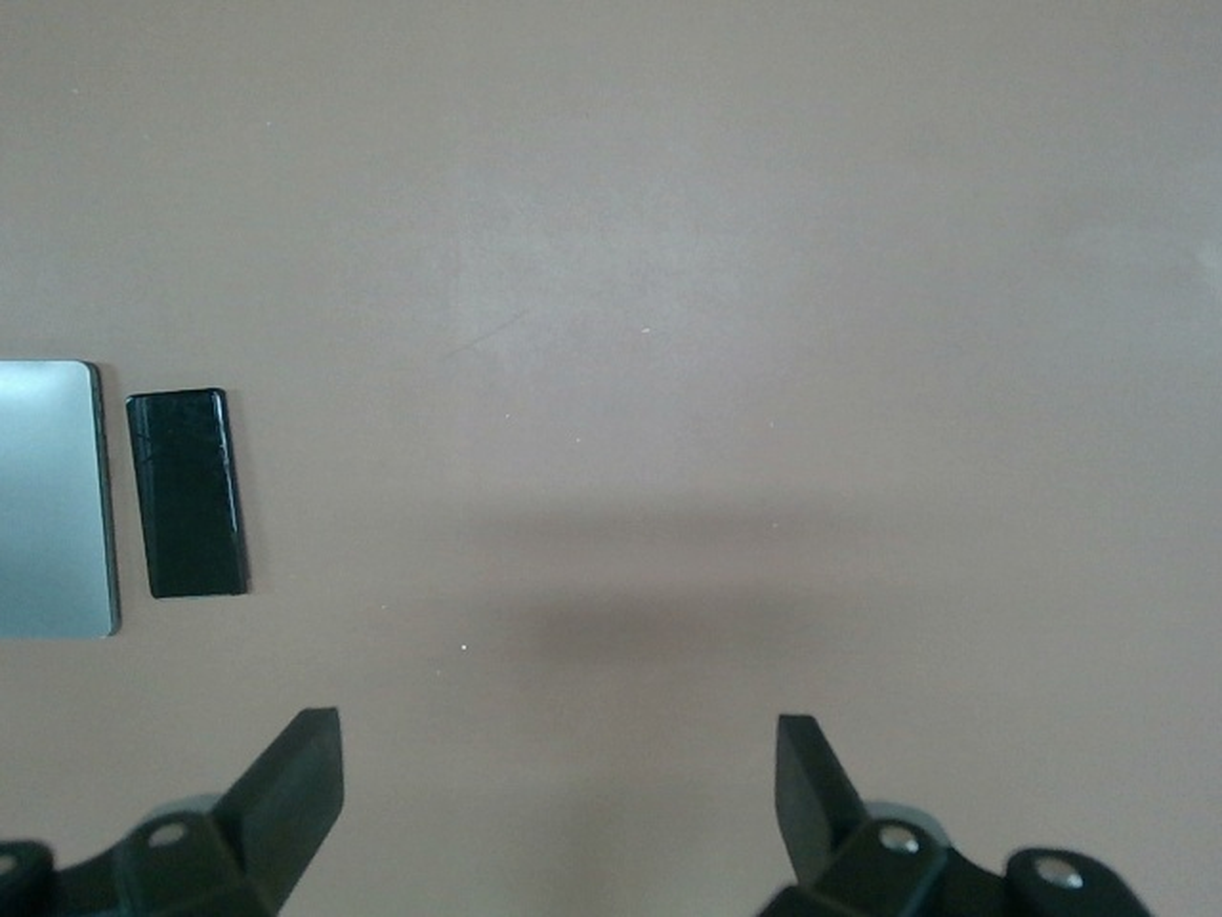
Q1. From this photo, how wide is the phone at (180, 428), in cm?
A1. It measures about 7.3 centimeters.

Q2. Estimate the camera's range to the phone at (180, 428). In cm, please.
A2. 54.6 centimeters, roughly.

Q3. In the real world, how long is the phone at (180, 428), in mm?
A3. Around 154 millimeters long.

